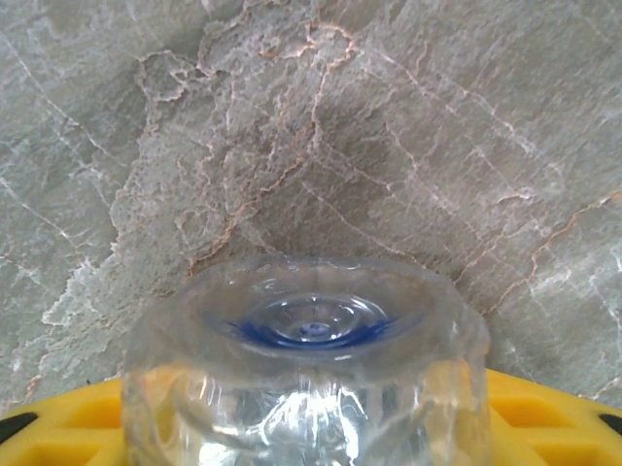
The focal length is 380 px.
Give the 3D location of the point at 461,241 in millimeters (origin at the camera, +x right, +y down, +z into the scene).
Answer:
(34, 3, 87)

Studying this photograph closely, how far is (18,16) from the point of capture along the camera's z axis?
7.9 cm

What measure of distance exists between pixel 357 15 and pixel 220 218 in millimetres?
52

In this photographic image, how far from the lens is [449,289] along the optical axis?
0.291 feet

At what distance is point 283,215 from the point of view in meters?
0.086

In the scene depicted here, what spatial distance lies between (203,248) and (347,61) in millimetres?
52

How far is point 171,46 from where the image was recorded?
79mm

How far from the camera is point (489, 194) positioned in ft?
0.279

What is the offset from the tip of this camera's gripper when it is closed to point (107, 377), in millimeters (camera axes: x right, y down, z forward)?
(-52, 2, 1)

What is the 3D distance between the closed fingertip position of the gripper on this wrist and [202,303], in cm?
3.3

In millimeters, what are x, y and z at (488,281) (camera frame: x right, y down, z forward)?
(41, 12, 89)

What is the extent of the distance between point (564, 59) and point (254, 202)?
0.073 m

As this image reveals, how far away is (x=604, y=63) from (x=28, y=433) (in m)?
0.126

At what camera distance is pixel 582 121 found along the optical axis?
8.2 cm

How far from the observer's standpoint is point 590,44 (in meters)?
0.079

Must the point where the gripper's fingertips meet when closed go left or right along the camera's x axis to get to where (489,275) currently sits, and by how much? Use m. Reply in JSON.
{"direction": "right", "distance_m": 0.040}

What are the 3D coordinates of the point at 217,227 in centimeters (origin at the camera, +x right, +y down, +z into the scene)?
(-2.2, 0.0, 8.7)

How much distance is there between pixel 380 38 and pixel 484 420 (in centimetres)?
7.5

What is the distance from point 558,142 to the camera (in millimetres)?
83

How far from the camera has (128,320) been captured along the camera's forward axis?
0.299 feet

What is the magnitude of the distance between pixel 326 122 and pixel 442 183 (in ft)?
0.096
